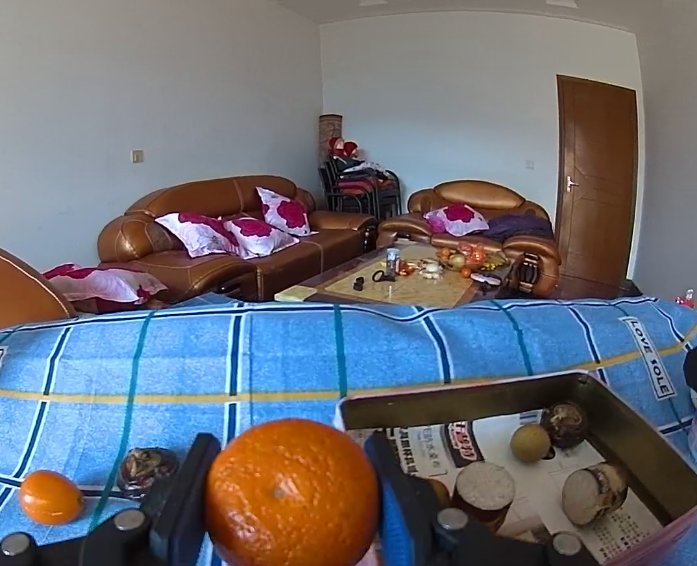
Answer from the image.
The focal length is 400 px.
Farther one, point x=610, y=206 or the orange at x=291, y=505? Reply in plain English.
As for point x=610, y=206 and the orange at x=291, y=505, the farther away is point x=610, y=206.
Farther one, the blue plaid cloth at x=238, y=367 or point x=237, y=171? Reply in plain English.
As for the blue plaid cloth at x=238, y=367 and point x=237, y=171, the farther away is point x=237, y=171.
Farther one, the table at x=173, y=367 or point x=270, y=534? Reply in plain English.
As for the table at x=173, y=367 and point x=270, y=534, the farther away is the table at x=173, y=367.
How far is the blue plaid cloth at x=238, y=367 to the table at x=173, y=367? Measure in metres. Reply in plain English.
The straight-line distance between the blue plaid cloth at x=238, y=367 and the table at x=173, y=367 is 0.050 m.
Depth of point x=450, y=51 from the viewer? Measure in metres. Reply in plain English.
The range from the camera to point x=450, y=51 is 3.698 m.
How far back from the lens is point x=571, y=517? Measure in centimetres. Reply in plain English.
The camera is separated from point x=571, y=517 by 17.6 cm.
